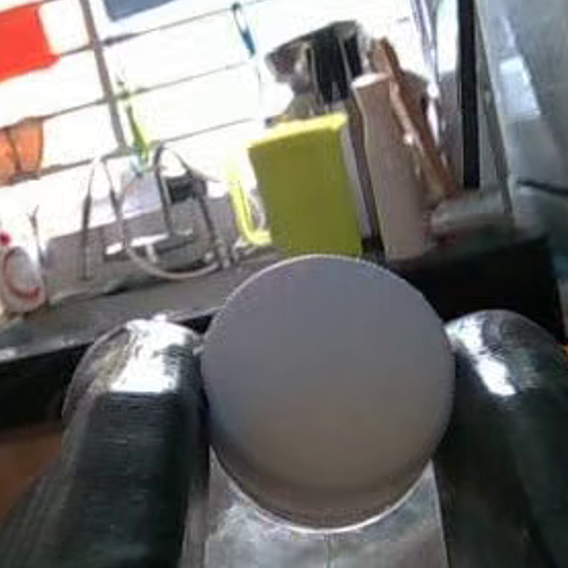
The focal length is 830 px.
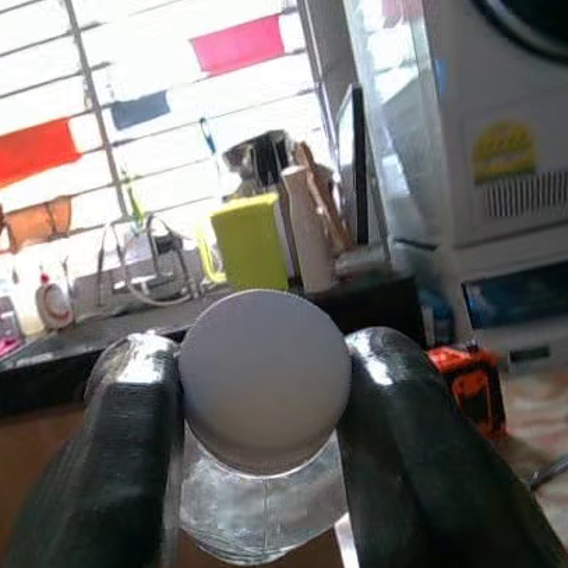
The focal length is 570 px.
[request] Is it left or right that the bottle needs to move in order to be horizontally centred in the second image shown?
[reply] right
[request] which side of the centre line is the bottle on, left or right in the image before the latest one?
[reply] left
